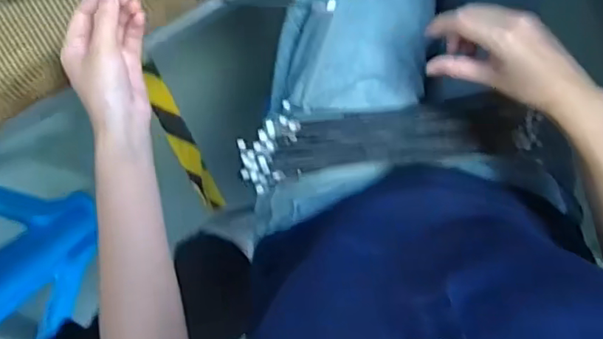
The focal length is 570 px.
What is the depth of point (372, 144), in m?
0.552
